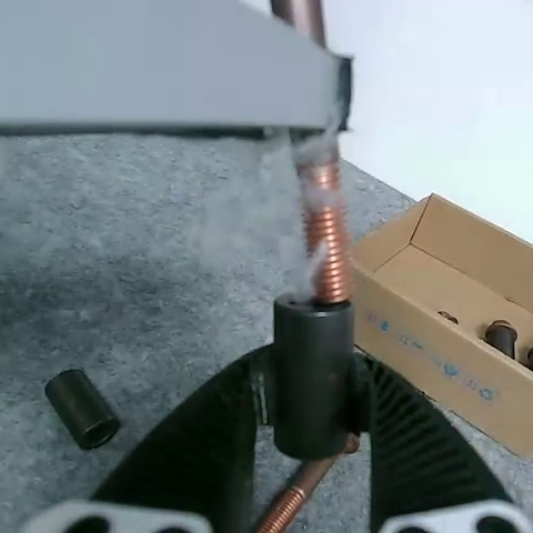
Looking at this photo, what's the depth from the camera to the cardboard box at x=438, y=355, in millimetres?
Approx. 278 mm.
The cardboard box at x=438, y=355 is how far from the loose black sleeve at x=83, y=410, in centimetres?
Approx. 17.6 cm.
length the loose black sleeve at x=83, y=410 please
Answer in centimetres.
Approx. 3.7 cm.
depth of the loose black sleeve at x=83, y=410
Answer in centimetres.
Approx. 21.3 cm.
